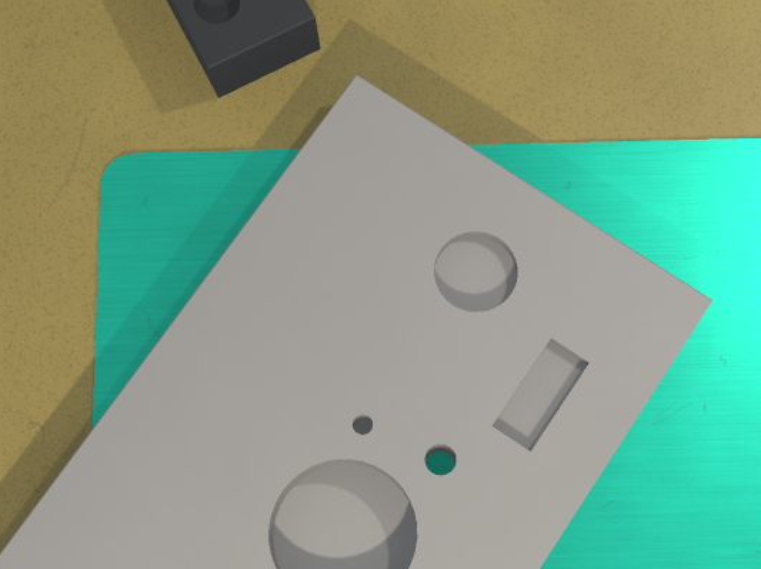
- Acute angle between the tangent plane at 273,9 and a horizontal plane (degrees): 0°
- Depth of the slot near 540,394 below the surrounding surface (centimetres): 0.4 cm
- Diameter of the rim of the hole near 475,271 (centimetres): 2.9 cm
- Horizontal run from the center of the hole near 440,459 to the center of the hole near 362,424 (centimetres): 2.8 cm
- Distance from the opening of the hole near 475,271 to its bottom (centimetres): 0.5 cm
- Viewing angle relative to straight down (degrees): 15°
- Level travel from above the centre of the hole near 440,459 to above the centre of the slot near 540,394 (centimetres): 4.0 cm
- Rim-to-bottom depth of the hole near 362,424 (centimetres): 0.9 cm
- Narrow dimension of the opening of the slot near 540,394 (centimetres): 1.5 cm
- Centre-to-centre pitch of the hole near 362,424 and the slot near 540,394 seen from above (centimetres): 6.0 cm
